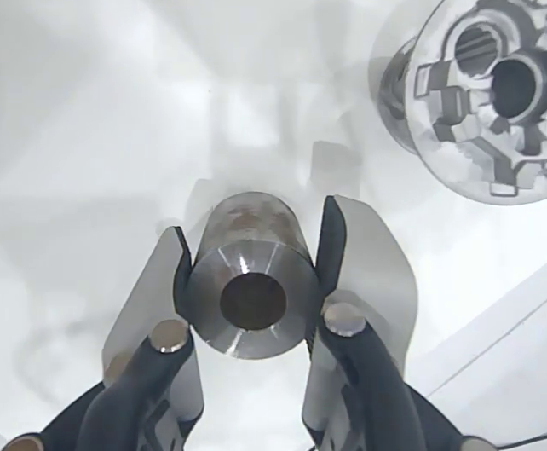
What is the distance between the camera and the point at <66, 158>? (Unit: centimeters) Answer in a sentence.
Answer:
The scene depth at the point at <66, 158> is 16.3 cm.
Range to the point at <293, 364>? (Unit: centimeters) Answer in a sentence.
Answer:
The point at <293, 364> sits 18.6 cm from the camera.
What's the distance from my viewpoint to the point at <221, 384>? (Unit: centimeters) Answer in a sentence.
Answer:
The point at <221, 384> lies at roughly 18.8 cm from the camera.
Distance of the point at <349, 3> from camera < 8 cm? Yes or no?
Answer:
no
